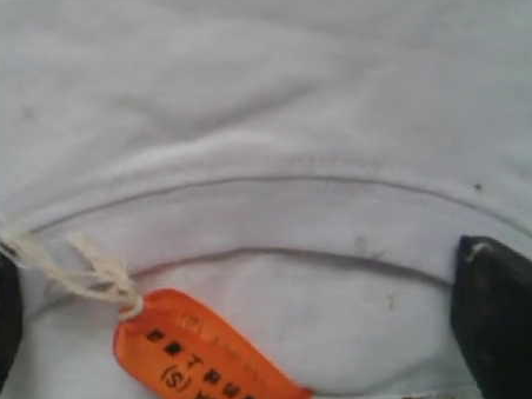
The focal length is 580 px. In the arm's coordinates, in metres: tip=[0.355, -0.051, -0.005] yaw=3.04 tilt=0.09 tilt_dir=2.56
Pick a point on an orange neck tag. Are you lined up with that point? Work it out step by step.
Orange neck tag: at (210, 367)
Going straight down, the gripper lands at: (234, 261)
Error right in the image ≈ -0.007 m
Error up in the image ≈ -0.013 m
Image right, in the arm's axes = (cos(yaw), sin(yaw)) = (cos(3.04), sin(3.04)) = (-0.995, 0.101)
Image up, in the arm's axes = (-sin(yaw), cos(yaw)) = (-0.101, -0.995)
Move = error right × image right + error up × image up = -0.007 × (-0.995, 0.101) + (-0.013) × (-0.101, -0.995) = (0.008, 0.012) m
New position = tip + move = (0.355, -0.051) + (0.008, 0.012) = (0.363, -0.039) m
Distance to move = √(0.008² + 0.012²) = 0.014 m
Lined up (within 0.02 m)? 0.014 < 0.02, so yes
